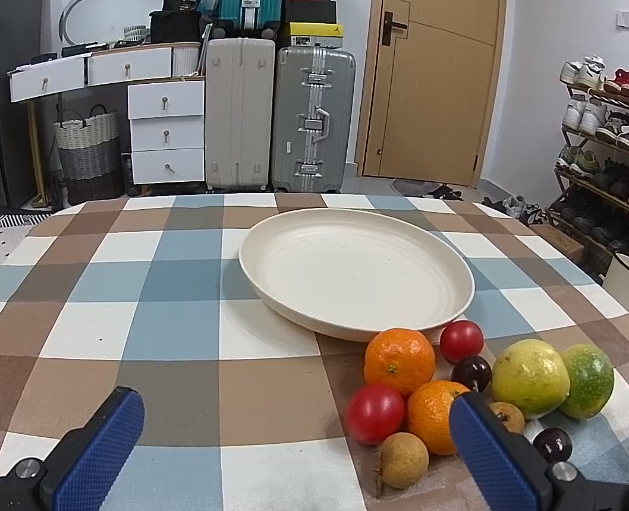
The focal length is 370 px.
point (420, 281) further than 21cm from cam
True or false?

true

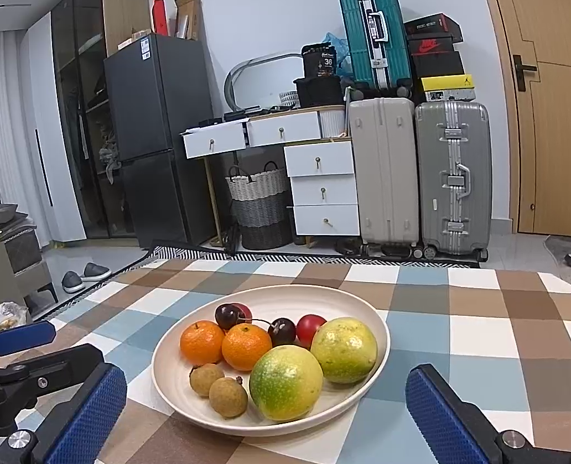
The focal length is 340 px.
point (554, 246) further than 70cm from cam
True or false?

true

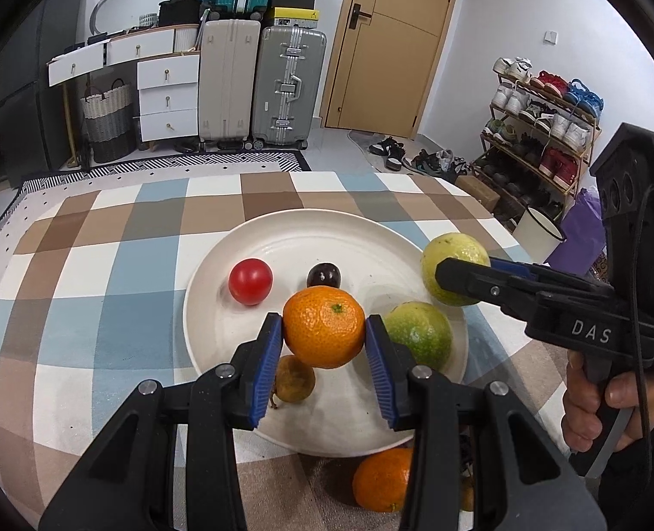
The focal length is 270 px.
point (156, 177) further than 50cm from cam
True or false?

true

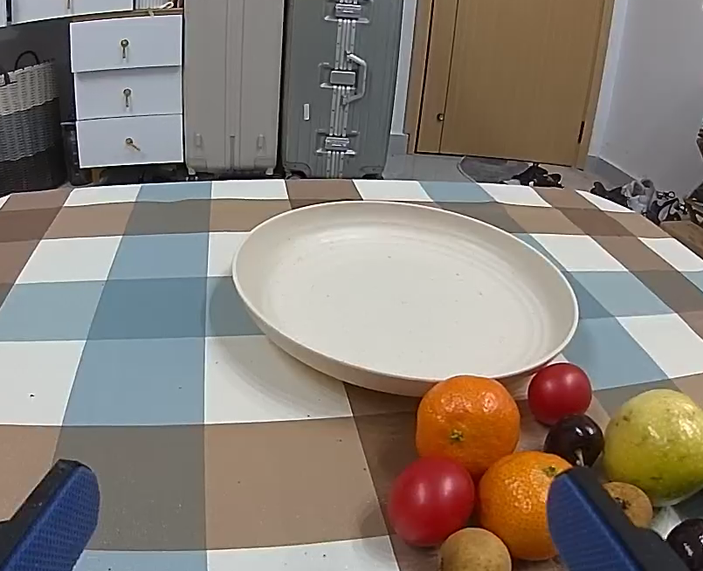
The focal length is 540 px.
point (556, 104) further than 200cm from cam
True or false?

true

